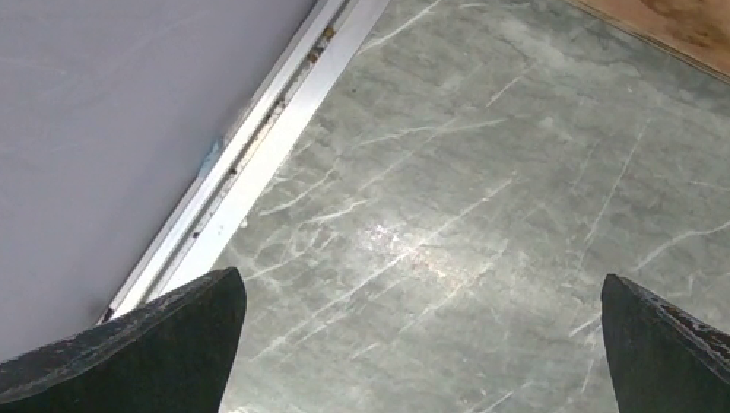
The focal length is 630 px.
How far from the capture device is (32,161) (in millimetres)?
334

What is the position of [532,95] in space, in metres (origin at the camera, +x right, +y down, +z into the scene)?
(0.109, -0.072, 0.399)

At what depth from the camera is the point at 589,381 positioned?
36.5cm

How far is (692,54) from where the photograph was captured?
37.3cm

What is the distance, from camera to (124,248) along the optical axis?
1.461 feet

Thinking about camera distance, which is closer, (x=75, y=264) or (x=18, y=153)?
(x=18, y=153)

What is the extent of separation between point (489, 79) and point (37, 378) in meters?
0.358

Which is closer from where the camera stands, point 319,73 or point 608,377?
point 608,377

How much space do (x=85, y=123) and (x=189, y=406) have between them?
264mm

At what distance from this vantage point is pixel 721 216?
0.366m

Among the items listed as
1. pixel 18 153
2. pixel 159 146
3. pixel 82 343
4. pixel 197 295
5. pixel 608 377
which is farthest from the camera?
pixel 159 146

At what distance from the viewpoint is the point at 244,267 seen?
41.4 centimetres

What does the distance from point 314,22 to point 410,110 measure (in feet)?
0.346

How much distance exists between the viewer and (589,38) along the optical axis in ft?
1.307

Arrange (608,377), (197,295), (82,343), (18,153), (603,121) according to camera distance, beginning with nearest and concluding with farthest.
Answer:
(82,343) < (197,295) < (18,153) < (608,377) < (603,121)

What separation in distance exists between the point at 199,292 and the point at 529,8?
34.7 cm

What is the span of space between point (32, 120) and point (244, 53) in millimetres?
149

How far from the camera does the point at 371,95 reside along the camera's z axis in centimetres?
41.8

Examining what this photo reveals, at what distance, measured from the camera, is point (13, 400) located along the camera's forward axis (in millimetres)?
78

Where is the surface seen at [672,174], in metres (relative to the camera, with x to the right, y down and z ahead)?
(0.194, -0.020, 0.376)

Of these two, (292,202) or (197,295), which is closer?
(197,295)

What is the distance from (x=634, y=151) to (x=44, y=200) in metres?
0.342

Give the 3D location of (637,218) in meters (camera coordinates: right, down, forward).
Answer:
(0.170, 0.007, 0.375)
